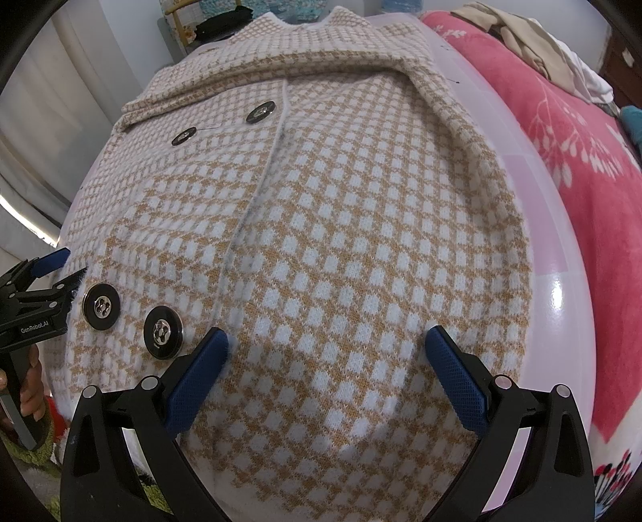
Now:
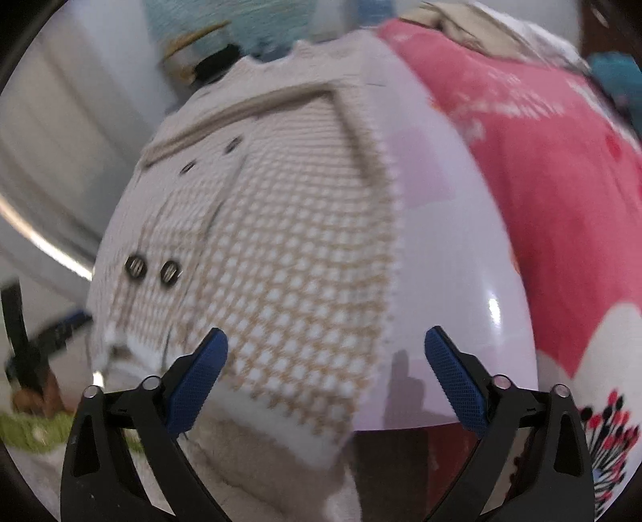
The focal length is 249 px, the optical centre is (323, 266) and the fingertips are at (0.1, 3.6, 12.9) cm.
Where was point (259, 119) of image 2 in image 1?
[293, 85]
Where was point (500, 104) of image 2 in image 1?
[585, 151]
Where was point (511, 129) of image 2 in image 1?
[598, 186]
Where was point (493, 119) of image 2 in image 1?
[581, 168]
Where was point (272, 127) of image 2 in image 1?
[317, 99]
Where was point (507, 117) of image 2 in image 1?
[593, 170]
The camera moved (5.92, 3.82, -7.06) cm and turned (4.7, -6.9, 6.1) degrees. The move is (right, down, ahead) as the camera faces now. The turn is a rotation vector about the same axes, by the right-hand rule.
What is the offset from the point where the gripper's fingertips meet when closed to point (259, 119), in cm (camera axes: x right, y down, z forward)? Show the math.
Match in image 1: (293, 85)
Lens distortion: too large to triangulate
Estimated depth ~ 25.3 cm
Right of the camera ~ -7.7 cm
Down from the camera ~ -17.6 cm
From the fingertips = (right, down, depth) - fingertips = (-7.7, -17.6, 25.3) - (0.1, 3.6, 12.9) = (-7.8, -21.2, 12.4) cm
If I closed now, would that point be between the fingertips? no
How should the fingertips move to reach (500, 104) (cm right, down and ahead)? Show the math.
Match in image 1: (585, 151)
Lens distortion: too large to triangulate
Estimated depth ~ 16.0 cm
Right of the camera ~ 17.8 cm
Down from the camera ~ -16.3 cm
From the fingertips = (right, down, depth) - fingertips = (17.8, -16.3, 16.0) - (0.1, 3.6, 12.9) = (17.7, -19.9, 3.1) cm
If I closed now, would that point be between the fingertips? no
